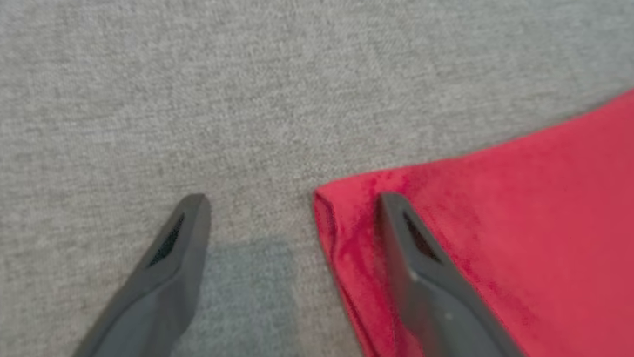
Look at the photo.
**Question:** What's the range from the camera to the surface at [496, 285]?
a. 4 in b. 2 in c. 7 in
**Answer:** a

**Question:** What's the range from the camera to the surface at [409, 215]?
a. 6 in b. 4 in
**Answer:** b

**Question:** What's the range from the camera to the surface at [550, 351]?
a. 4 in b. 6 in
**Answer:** a

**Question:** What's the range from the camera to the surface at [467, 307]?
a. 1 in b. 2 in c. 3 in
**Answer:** c

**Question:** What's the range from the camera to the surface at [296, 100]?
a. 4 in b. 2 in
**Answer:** a

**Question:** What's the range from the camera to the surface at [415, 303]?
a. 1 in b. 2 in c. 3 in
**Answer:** c

